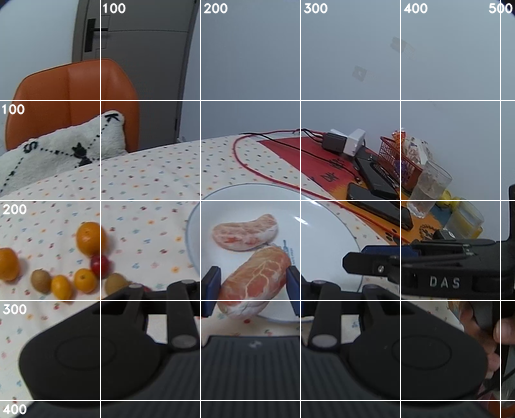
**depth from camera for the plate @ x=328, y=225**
0.322 m

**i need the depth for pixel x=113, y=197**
0.308 m

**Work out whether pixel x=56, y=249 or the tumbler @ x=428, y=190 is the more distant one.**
The tumbler @ x=428, y=190

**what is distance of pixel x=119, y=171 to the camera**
0.359 m

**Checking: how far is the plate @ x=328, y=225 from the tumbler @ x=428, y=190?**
0.323 m

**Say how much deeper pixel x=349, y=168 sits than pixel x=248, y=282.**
0.448 m

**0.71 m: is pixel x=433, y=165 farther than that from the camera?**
Nope

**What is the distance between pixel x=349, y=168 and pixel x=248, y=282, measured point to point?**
0.539 m

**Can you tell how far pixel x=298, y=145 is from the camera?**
0.613 m

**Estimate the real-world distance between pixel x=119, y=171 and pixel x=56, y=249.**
0.185 m

